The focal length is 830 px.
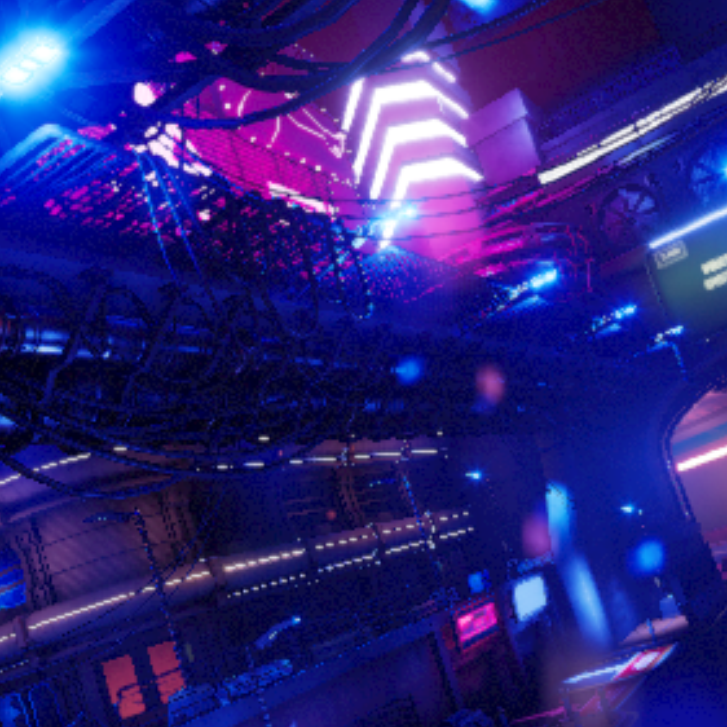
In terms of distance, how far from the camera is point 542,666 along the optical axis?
35358mm

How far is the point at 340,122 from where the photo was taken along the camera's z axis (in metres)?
52.4

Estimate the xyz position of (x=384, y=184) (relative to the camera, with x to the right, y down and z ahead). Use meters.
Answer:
(1.64, -10.11, 50.04)

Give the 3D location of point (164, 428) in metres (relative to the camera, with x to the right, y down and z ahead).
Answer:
(-3.43, 1.26, 15.77)

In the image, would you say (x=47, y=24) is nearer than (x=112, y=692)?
Yes

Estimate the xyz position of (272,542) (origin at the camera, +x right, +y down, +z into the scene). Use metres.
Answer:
(-3.36, 7.22, 33.41)

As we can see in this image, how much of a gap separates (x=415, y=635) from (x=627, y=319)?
22.9 meters

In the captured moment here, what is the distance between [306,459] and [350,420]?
14.9m

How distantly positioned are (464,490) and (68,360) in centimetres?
3414

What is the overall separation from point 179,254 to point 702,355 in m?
32.8

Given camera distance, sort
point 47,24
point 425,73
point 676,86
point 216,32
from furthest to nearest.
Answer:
point 425,73
point 676,86
point 47,24
point 216,32

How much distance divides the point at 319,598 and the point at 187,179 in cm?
2519

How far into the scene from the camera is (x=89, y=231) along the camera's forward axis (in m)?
13.3

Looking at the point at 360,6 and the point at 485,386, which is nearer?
the point at 485,386

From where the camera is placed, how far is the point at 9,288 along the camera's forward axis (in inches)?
544

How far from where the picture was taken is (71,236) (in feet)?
43.7

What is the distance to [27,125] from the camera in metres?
13.7

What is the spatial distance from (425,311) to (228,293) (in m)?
7.42

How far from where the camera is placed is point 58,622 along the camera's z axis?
27.2 meters

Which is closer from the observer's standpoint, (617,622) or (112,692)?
(112,692)

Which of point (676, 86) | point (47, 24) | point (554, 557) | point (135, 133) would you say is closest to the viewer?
point (47, 24)

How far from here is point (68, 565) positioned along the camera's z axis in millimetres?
28617

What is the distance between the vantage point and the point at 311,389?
20251 mm
